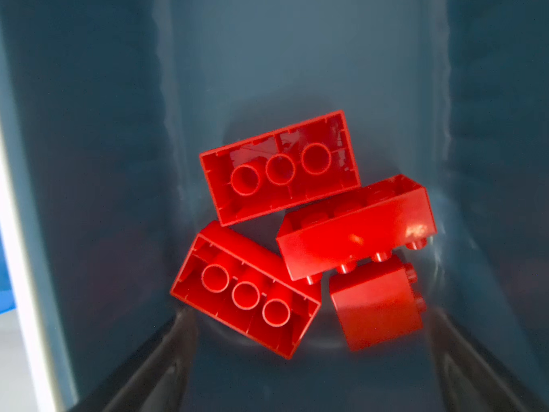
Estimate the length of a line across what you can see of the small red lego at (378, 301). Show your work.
Actual size ≈ 3.8 cm
Opposite edges: (337, 315), (413, 290)
Size in the image = sqrt((413 - 337)^2 + (315 - 290)^2) = 80 px
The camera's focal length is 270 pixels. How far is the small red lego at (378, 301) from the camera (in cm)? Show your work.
Distance from the camera = focal length * actual size / size in the image = 270 * 3.8 / 80 = 12.8 cm
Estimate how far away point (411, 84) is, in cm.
13.1
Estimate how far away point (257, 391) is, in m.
0.130
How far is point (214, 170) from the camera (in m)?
0.119
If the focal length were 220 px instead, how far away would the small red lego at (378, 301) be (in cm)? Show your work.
Distance from the camera = focal length * actual size / size in the image = 220 * 3.8 / 80 = 10.4 cm
